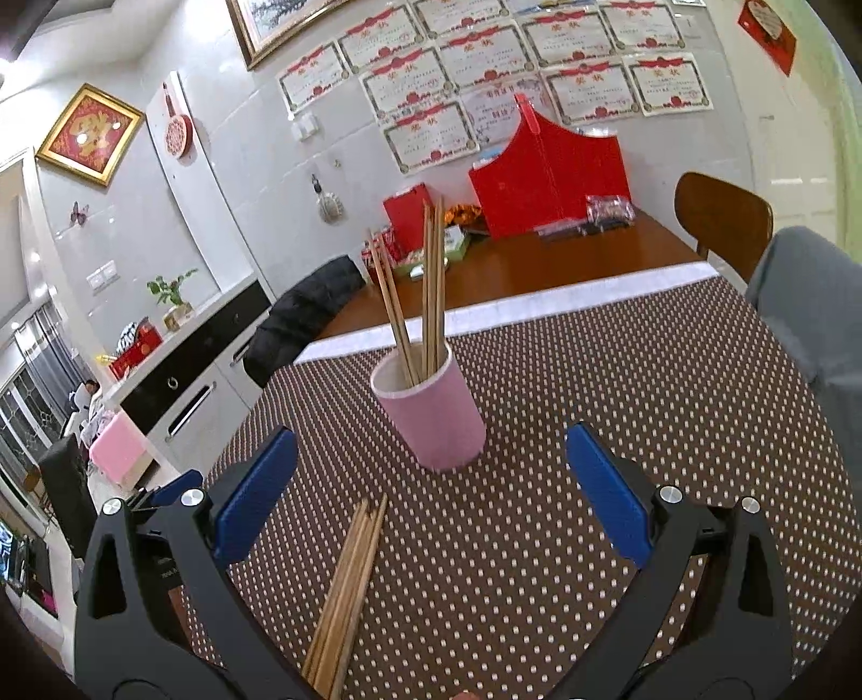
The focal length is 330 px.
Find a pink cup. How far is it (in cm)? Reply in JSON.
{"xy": [435, 417], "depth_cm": 28.0}
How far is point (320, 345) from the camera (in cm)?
68.2
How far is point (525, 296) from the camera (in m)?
0.533
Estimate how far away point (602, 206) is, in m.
0.693
